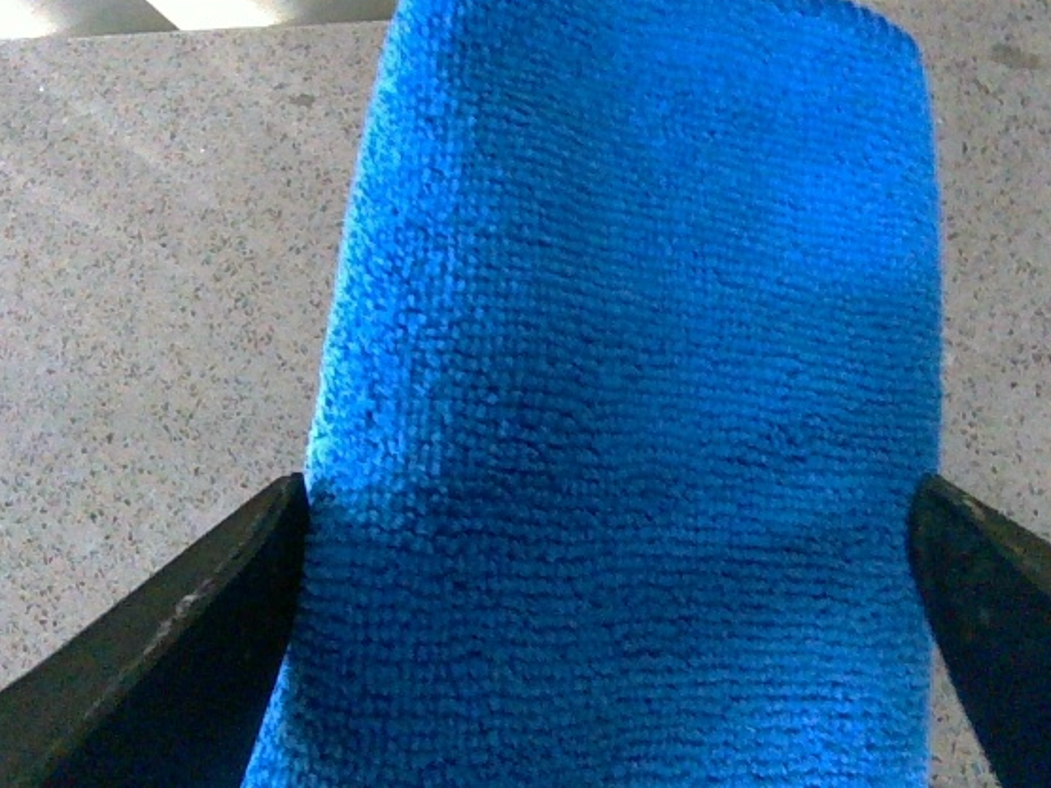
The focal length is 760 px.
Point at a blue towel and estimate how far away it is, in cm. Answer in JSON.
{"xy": [628, 259], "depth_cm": 10.5}
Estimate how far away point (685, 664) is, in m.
0.096
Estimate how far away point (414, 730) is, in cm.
8.4
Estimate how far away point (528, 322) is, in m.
0.096
